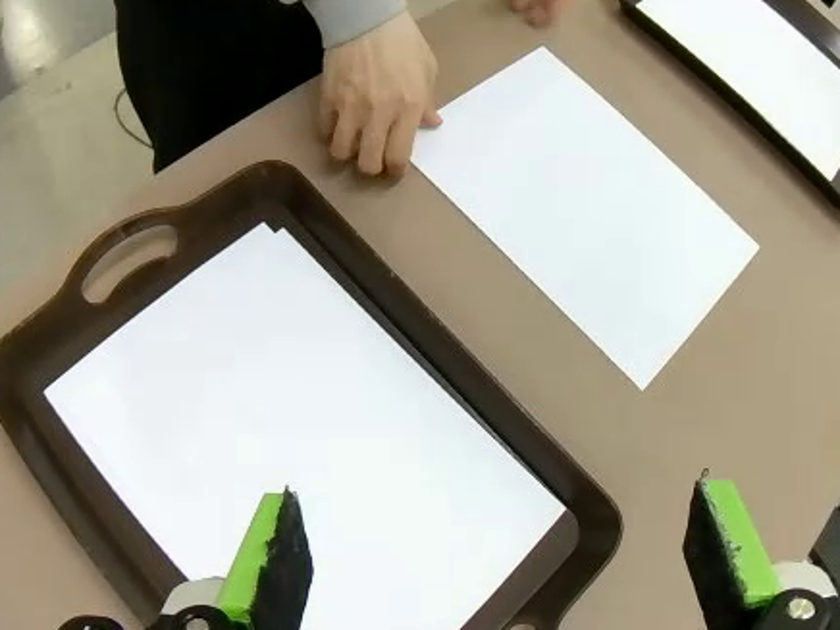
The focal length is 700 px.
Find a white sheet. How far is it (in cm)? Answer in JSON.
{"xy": [578, 197], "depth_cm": 60.8}
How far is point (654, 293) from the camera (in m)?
0.585
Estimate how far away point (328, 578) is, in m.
0.422
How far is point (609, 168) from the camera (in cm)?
63.3
